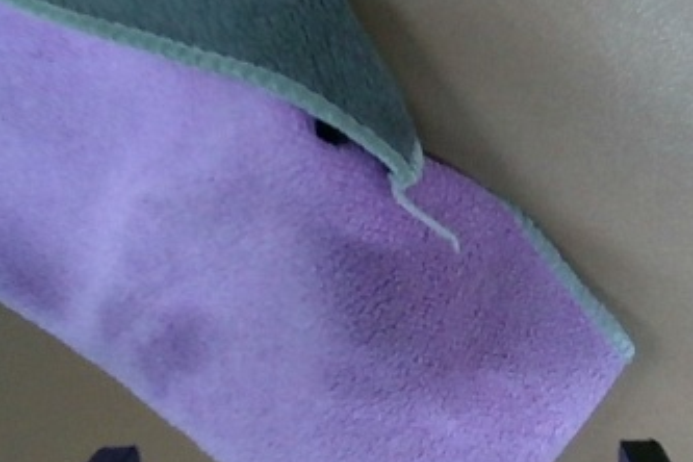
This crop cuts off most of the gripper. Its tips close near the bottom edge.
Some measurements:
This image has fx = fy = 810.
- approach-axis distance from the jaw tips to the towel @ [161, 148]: 2.3 inches
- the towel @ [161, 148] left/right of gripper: left
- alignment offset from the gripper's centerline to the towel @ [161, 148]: left by 2.4 inches, then up by 2.2 inches
